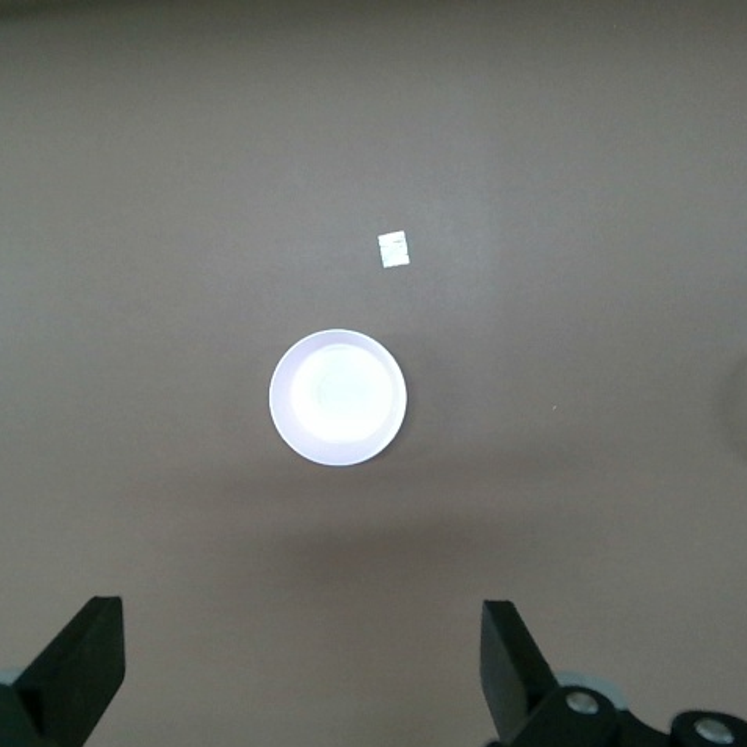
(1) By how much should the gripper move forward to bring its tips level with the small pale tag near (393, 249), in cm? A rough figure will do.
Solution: Close to 41 cm.
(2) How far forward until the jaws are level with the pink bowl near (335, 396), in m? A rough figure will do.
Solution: 0.41 m forward.
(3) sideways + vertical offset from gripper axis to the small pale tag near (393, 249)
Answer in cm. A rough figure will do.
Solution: Move the gripper 6 cm to the right and 15 cm up.
